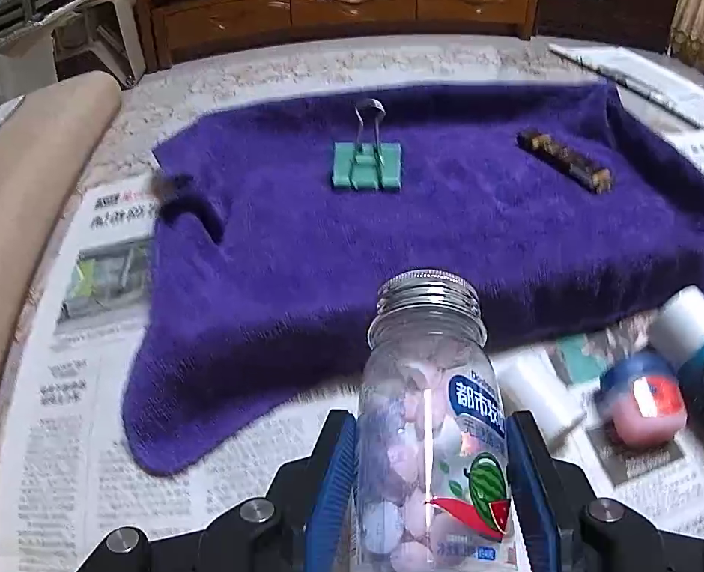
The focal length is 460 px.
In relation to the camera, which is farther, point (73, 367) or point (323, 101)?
point (323, 101)

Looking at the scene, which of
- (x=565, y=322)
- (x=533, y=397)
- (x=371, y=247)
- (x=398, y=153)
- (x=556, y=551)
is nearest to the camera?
(x=556, y=551)

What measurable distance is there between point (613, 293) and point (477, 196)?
0.11m

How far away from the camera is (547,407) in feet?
0.50

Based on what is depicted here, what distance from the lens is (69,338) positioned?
0.22 meters

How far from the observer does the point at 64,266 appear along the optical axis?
0.849 feet

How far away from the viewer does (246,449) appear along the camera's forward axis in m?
0.17

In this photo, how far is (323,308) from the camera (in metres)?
0.17

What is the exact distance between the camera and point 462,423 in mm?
91

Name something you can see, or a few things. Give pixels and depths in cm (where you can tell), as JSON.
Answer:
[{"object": "clear candy jar", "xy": [430, 431]}, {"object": "purple towel", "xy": [437, 236], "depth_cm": 24.8}, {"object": "pink tin", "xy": [647, 397], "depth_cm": 15.4}, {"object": "dark brown bar", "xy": [565, 159], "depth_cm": 28.8}, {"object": "green binder clip", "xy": [368, 163], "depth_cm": 27.8}, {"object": "white tube", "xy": [538, 397], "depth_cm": 15.7}]

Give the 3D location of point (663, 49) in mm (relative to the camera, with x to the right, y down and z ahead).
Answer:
(1850, -1529, 2110)

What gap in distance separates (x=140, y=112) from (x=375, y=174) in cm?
29.8

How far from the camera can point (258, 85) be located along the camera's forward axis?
0.43 m

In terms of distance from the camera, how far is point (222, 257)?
23.6cm

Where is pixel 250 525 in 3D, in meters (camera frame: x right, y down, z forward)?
(-0.019, 0.041, 0.071)

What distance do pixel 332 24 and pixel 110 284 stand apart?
1.95m

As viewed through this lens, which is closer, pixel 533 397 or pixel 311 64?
pixel 533 397

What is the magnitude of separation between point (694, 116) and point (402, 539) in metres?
0.55
